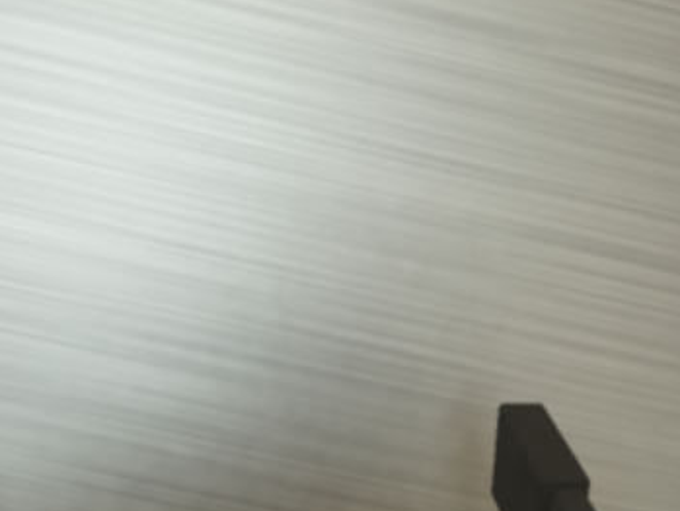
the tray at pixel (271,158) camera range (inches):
6.6
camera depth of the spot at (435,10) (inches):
6.7
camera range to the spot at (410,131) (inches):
6.7
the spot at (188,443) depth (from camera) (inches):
6.5
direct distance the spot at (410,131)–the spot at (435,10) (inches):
0.9
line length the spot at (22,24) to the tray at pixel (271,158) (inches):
1.9
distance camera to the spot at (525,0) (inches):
6.8
